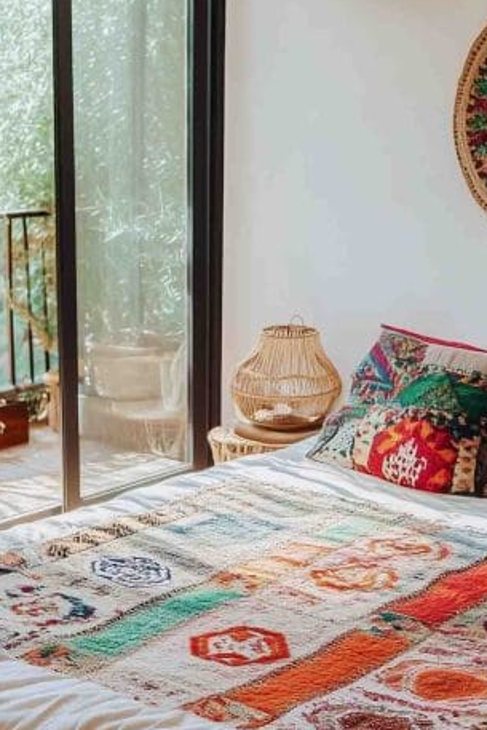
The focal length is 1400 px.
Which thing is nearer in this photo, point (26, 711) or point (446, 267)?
point (26, 711)

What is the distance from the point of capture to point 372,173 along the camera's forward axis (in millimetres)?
4813

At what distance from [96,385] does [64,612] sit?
1897 mm

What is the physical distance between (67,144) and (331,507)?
5.04ft

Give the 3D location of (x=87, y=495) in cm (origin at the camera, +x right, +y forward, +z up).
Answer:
(-56, 498, -47)

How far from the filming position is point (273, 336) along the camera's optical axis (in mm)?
4842

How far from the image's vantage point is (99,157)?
190 inches

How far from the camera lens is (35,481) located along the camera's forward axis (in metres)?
5.76

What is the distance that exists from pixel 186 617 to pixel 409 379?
1.52 metres

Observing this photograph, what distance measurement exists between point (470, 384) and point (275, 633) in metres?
1.45

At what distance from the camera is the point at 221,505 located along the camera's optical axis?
13.0ft

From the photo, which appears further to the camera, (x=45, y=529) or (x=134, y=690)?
(x=45, y=529)

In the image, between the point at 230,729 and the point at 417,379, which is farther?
the point at 417,379

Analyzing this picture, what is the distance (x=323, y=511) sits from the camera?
3935 millimetres

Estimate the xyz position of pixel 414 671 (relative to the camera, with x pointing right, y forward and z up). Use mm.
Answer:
(357, 2885, -640)

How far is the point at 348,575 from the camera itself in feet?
11.3

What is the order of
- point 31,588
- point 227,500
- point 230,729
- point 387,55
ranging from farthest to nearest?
1. point 387,55
2. point 227,500
3. point 31,588
4. point 230,729

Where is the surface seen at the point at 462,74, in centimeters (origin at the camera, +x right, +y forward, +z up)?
(70, 454, 92)

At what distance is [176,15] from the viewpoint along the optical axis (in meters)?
5.05

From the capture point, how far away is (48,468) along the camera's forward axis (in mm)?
5978

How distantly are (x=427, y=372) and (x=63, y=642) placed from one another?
1.78 metres

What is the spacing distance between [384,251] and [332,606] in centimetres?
186

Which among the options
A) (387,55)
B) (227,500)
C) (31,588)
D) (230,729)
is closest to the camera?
(230,729)
